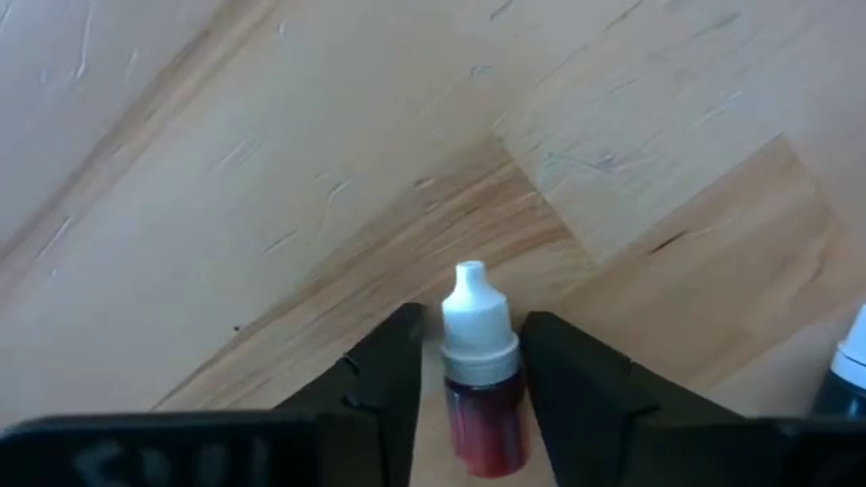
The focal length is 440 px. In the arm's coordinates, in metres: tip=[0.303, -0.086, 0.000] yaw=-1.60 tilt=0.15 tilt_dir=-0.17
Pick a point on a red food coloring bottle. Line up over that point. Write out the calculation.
Red food coloring bottle: pixel (483, 405)
Going straight down, the gripper lands at: (477, 324)
Offset right in the picture ≈ 0.000 m
Offset up in the picture ≈ -0.012 m
Picture right, in the arm's axes = (cos(yaw), sin(yaw)) = (cos(-1.60), sin(-1.60)) = (-0.029, -1.000)
Picture up, in the arm's axes = (-sin(yaw), cos(yaw)) = (1.000, -0.029)
Move = offset right · picture right + offset up · picture up = 0.000 · (-0.029, -1.000) + (-0.012) · (1.000, -0.029) = (-0.012, 0.000) m
New position = tip + move = (0.303, -0.086) + (-0.012, 0.000) = (0.291, -0.086) m
Length of the move = √((-0.012)² + 0.000²) = 0.012 m
Lined up before moving (within 0.02 m)? 0.012 < 0.02, so yes
